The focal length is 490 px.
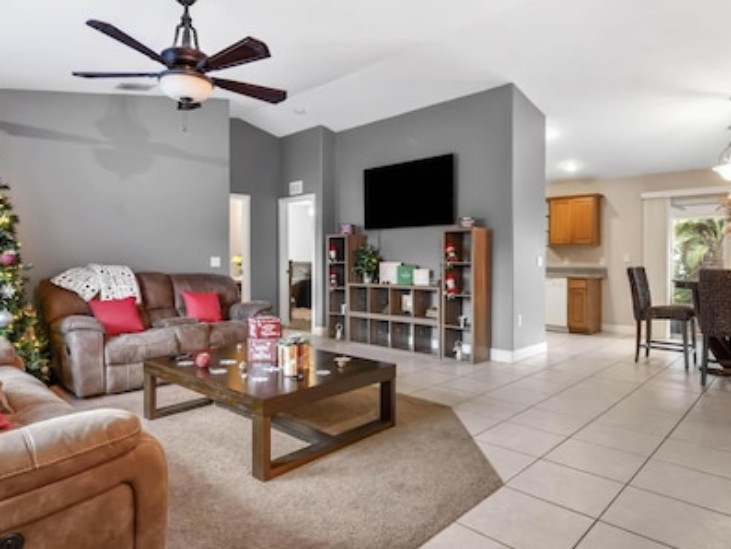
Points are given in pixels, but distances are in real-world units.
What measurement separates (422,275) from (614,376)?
219 centimetres

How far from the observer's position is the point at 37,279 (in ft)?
15.4

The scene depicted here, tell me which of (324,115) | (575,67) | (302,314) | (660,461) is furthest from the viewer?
(302,314)

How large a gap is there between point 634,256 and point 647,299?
7.34 feet

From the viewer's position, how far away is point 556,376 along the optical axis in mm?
4492

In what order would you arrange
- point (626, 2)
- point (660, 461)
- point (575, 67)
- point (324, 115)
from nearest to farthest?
point (660, 461) → point (626, 2) → point (575, 67) → point (324, 115)

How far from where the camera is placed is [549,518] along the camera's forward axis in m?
2.06

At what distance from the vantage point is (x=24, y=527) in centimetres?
128

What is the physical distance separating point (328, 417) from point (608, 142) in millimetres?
5058

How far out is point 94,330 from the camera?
380 cm

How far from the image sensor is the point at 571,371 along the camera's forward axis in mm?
4710

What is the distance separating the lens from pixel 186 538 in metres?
1.90

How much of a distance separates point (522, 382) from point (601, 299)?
3.77m

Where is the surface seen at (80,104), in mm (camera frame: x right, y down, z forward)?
(-2913, -1748, 4868)

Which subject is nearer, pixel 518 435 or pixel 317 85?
pixel 518 435

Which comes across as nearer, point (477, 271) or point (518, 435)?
point (518, 435)

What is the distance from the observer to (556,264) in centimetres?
789

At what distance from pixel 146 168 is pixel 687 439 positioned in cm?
530

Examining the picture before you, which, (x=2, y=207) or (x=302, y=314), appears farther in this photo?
(x=302, y=314)

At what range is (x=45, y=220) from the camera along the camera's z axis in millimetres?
4736

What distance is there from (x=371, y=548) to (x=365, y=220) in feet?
15.7

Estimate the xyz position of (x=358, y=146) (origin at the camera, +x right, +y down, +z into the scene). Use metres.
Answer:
(-0.10, -1.74, 6.52)

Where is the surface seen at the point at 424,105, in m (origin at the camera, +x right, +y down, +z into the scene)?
(0.70, -2.01, 5.71)
